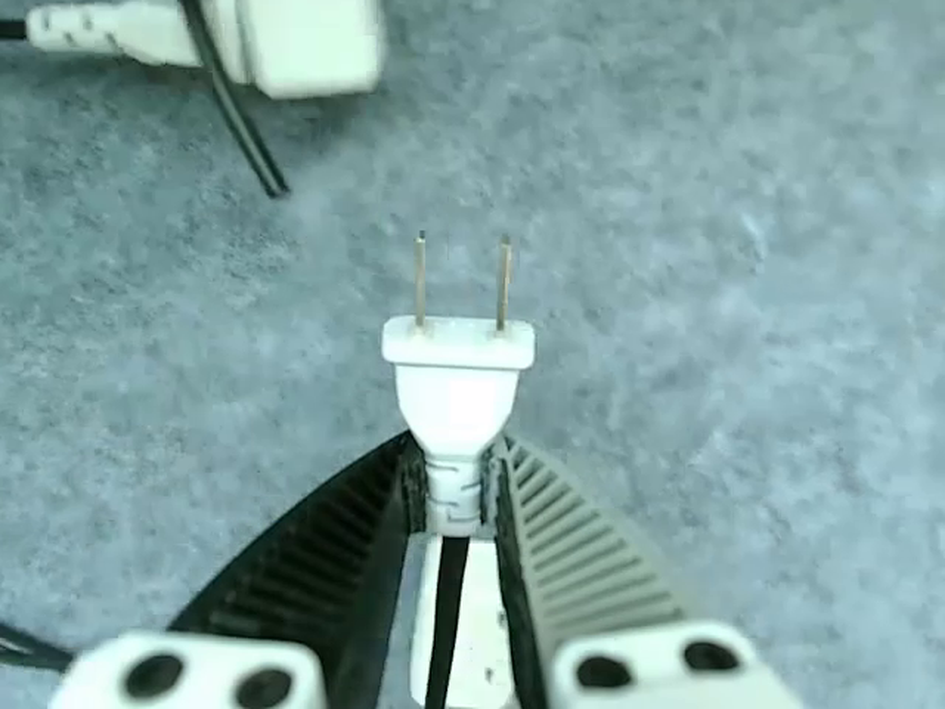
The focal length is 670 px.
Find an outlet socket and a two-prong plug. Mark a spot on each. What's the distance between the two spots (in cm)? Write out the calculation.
Outlet socket: pixel (303, 45), depth ≈ 10.8 cm
Two-prong plug: pixel (459, 362), depth ≈ 10.9 cm
Gap across the image ≈ 5.7 cm
Depth gap = 10.9 − 10.8 = 0.1 cm
Distance = √(gap across the image² + depth gap²) = √(5.7² + 0.1²) = 5.7 cm
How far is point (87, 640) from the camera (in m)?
0.200
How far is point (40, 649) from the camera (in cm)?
19.7
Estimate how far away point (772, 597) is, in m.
0.188
